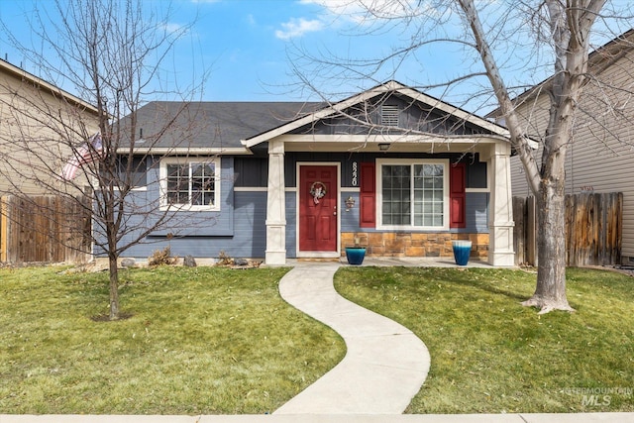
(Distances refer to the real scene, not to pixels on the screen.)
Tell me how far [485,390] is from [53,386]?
364 cm

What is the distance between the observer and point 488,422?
258 cm

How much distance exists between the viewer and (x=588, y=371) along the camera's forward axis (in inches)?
135

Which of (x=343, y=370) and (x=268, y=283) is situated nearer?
(x=343, y=370)

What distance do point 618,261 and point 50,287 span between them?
1254cm

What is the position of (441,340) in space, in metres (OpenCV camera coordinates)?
(1.41, 1.47, 4.14)

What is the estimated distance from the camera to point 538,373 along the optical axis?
11.1 feet

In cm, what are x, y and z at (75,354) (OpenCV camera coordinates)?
(-247, 146, 372)

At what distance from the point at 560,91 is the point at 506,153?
3.42m

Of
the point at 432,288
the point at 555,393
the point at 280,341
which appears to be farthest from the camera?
the point at 432,288

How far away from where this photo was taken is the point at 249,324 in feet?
15.1

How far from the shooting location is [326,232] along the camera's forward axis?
32.4 feet

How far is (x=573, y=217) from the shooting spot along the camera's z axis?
900cm

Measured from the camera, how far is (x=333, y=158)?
9.81 metres

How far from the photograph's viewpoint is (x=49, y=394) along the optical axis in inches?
116

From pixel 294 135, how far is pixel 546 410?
688 centimetres

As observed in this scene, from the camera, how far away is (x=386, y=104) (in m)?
8.77

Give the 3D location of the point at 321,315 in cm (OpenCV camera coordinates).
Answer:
(6, 143, 500)

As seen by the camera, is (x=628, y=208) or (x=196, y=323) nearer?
(x=196, y=323)

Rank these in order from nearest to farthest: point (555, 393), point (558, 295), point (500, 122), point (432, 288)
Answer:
point (555, 393) → point (558, 295) → point (432, 288) → point (500, 122)

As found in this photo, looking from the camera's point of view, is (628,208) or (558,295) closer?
(558,295)

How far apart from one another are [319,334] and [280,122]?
314 inches

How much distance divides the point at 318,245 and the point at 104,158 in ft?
20.2
